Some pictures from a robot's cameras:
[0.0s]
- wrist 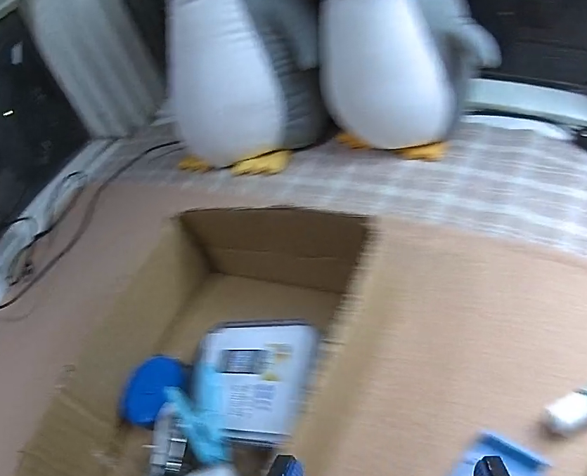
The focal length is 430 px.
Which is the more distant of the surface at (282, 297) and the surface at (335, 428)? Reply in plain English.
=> From the camera's viewpoint, the farther of the surface at (282, 297) and the surface at (335, 428) is the surface at (282, 297).
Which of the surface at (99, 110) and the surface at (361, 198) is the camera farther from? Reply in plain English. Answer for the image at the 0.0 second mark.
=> Between the surface at (99, 110) and the surface at (361, 198), the object deeper in the scene is the surface at (99, 110).
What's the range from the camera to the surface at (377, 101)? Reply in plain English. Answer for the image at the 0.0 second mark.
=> The surface at (377, 101) sits 34.2 cm from the camera.
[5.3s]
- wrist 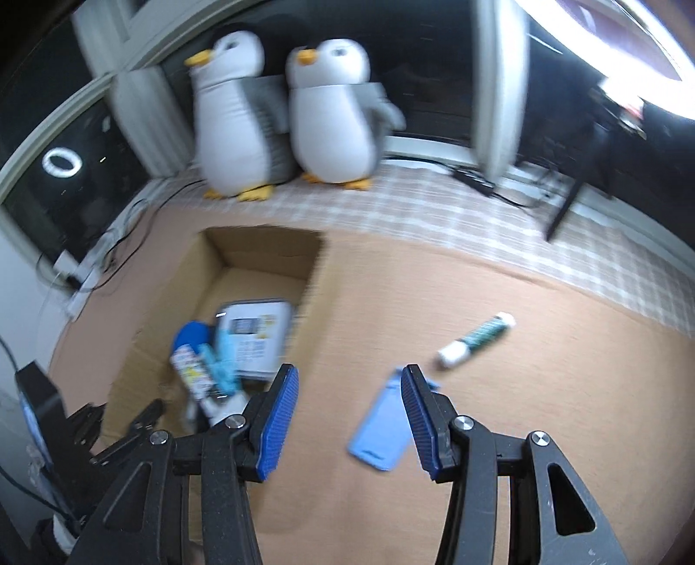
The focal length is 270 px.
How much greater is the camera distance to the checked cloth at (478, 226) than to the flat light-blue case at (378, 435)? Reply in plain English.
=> The distance from the camera to the checked cloth at (478, 226) minus the distance to the flat light-blue case at (378, 435) comes out to 9.3 cm.
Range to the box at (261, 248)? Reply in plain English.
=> From where the picture was taken, the box at (261, 248) is about 26.0 cm away.
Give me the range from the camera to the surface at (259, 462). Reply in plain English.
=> In this image, the depth of the surface at (259, 462) is roughly 6.2 cm.
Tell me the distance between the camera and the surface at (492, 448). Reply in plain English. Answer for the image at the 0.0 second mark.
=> Relative to the camera, the surface at (492, 448) sits at a depth of 17.5 cm.
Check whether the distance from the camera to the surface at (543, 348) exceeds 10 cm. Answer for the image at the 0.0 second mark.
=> Yes.
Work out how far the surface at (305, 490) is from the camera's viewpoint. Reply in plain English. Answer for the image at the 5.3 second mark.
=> The surface at (305, 490) sits 17.2 cm from the camera.
